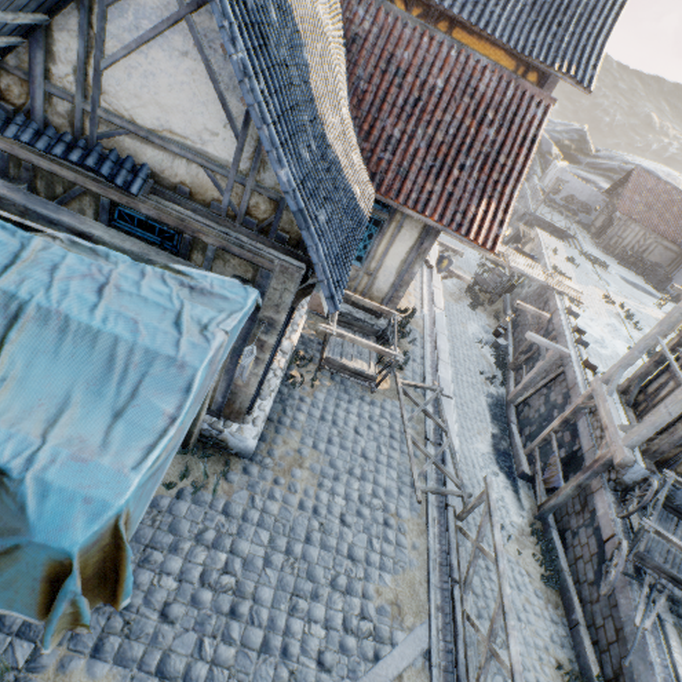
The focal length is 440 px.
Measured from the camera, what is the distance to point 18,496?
275 centimetres

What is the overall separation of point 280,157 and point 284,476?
4.98 metres

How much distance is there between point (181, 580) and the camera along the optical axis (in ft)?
18.1

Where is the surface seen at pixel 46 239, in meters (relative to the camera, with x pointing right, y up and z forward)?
(-2.94, 1.01, 4.55)

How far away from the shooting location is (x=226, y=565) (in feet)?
19.2

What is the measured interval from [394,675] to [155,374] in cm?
499

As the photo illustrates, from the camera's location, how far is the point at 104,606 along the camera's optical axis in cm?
503

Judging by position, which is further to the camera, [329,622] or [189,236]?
[329,622]

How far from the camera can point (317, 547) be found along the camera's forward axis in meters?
6.55

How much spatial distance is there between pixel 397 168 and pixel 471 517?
8716 mm

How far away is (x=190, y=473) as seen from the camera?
643 centimetres

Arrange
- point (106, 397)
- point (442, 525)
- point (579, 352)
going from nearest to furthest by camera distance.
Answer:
point (106, 397)
point (442, 525)
point (579, 352)

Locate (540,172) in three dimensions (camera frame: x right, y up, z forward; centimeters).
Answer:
(2119, 1770, 4632)

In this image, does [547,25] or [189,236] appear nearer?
[189,236]

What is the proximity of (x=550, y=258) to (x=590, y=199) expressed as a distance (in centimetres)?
1808

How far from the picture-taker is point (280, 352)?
899 centimetres

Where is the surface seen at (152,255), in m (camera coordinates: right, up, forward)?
(-2.13, 0.96, 5.11)

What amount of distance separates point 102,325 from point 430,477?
652 centimetres

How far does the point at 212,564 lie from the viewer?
582cm

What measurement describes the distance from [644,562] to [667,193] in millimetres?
35416

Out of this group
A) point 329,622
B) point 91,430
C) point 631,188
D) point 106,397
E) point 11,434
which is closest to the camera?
point 11,434

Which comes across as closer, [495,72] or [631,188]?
[495,72]

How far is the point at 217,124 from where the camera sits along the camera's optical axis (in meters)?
4.96
